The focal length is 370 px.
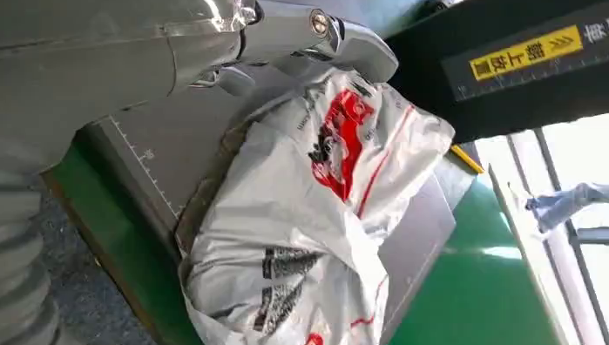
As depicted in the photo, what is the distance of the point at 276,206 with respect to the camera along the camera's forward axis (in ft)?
0.821

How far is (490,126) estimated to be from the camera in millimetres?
366

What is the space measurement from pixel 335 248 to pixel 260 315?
6.2 cm

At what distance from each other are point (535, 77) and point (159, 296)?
0.355 m

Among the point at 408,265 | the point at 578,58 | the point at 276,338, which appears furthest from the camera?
the point at 408,265

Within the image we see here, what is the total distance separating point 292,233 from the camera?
24.3cm

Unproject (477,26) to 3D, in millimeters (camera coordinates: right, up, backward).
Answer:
(155, 131, -332)

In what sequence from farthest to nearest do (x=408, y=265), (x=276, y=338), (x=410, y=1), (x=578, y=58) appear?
(x=410, y=1) > (x=408, y=265) > (x=578, y=58) > (x=276, y=338)

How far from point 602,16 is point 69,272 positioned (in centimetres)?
96.4

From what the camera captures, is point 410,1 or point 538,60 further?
point 410,1

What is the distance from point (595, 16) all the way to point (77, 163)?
391mm

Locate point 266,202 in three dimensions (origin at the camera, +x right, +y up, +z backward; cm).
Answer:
(-2.6, -2.0, -25.1)

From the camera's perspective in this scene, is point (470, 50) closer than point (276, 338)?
No

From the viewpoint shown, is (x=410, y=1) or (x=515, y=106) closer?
(x=515, y=106)

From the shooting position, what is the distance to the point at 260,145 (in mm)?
273

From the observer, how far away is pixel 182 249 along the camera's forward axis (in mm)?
255

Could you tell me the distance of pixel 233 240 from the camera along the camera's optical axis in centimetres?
24.1

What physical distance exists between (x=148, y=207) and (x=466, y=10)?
12.31 inches

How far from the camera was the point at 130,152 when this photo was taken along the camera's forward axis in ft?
0.799

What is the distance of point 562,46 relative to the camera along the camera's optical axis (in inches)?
11.85

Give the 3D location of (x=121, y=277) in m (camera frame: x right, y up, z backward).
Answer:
(-0.127, -0.073, -0.258)

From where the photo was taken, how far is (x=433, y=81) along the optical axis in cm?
38.1

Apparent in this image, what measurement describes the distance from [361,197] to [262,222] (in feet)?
0.277
